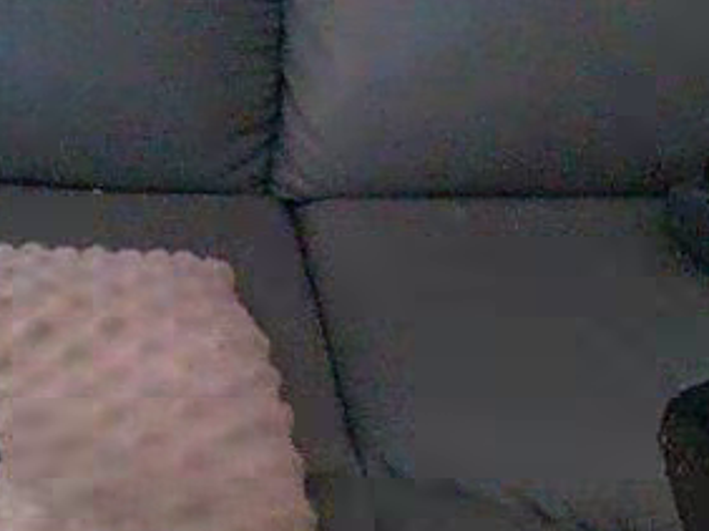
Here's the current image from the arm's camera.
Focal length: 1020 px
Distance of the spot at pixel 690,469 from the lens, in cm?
About 10.1 cm

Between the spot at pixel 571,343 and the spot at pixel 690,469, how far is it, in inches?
About 17.5 in

